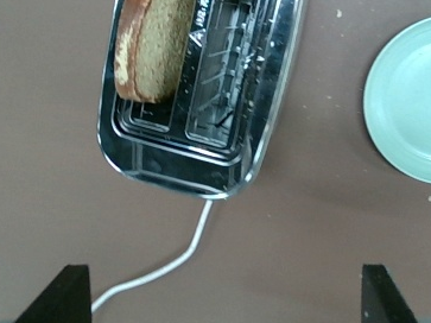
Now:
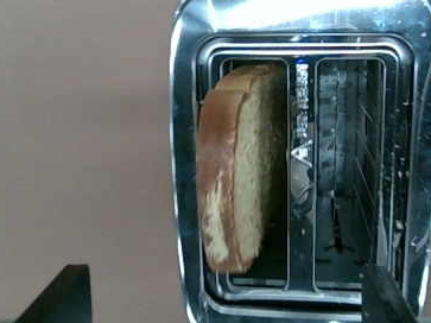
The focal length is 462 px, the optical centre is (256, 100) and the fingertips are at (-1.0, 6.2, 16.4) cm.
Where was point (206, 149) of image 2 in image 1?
[128, 6]
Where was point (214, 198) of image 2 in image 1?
[126, 38]
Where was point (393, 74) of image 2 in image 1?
out of view
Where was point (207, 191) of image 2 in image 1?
[122, 32]
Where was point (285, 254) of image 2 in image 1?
[172, 106]
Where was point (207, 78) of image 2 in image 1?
out of view
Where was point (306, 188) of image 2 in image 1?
[195, 62]
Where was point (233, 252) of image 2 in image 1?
[130, 78]
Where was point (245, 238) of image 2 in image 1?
[143, 77]
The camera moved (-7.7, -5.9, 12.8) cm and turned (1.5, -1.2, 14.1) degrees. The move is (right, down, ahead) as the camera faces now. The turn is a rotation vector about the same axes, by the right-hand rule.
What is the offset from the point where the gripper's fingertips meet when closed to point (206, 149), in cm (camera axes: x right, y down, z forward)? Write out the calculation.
Same point in image 1: (128, 6)
Lens distortion: small
Without the rotation = (128, 6) rotated by (-1.5, 1.2, -14.1) degrees = (121, 51)
Parallax in y = 51 - 149 = -98 px
Pixels from centre = 51 - 100 = -49 px
Depth = (focal length * move down - pixels from centre * move ahead) / parallax = (462 * (-5.9) - (-49) * 12.8) / (-98) = (-2725.8 - (-627.2)) / (-98) = -2098.6 / (-98) = 21.4 cm
Right of the camera = (x - centre x) * depth / focal length = (206 - 256) * 21.4 / 462 = -2.3 cm
Down from the camera = (y - centre y) * depth / focal length = (149 - 100) * 21.4 / 462 = 2.3 cm
From the fingertips = (right, down, depth) - fingertips = (-2.3, 2.3, 21.4) - (-1.0, 6.2, 16.4) = (-1.3, -3.9, 5.0) cm
Is that point where the fingertips would close? no
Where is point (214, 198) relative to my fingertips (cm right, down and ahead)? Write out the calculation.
Same point in image 1: (126, 38)
Lens distortion: small
Without the rotation = (126, 38) rotated by (-1.5, 1.2, -14.1) degrees = (127, 83)
Parallax in y = 83 - 198 = -115 px
Pixels from centre = 83 - 100 = -17 px
Depth = (focal length * move down - pixels from centre * move ahead) / parallax = (462 * (-5.9) - (-17) * 12.8) / (-115) = (-2725.8 - (-217.6)) / (-115) = -2508.2 / (-115) = 21.8 cm
Right of the camera = (x - centre x) * depth / focal length = (214 - 256) * 21.8 / 462 = -2.0 cm
Down from the camera = (y - centre y) * depth / focal length = (198 - 100) * 21.8 / 462 = 4.6 cm
From the fingertips = (right, down, depth) - fingertips = (-2.0, 4.6, 21.8) - (-1.0, 6.2, 16.4) = (-1.0, -1.6, 5.4) cm
Is that point where the fingertips would close? no
